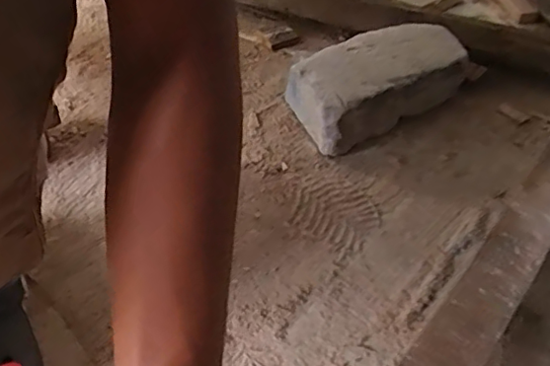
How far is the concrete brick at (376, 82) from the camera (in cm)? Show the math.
Edge pixels: (299, 122), (458, 39)
Actual span ≈ 21.9 cm
Span in the image = sqrt((458 - 299)^2 + (122 - 39)^2) = 179 px
Focal length ≈ 570 px
Distance = focal length * actual span / span in the image = 570 * 21.9 / 179 = 69.7 cm
